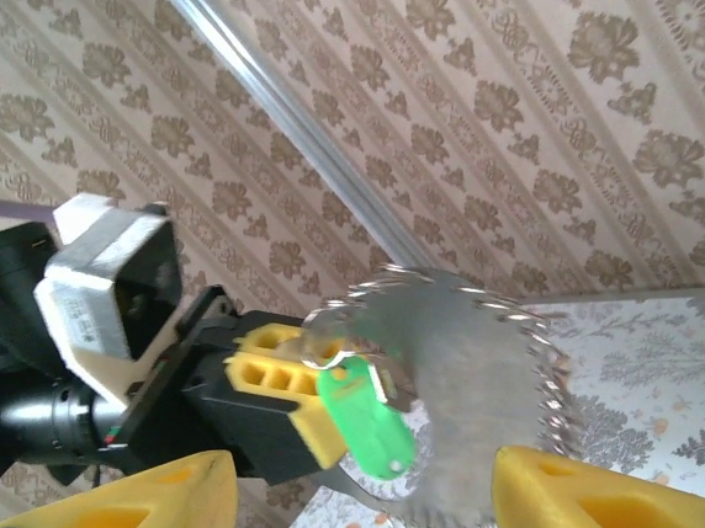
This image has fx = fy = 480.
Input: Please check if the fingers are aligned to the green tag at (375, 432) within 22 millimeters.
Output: No.
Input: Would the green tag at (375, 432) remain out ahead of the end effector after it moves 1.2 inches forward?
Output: Yes.
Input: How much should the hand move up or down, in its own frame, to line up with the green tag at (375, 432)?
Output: Down 51 millimeters.
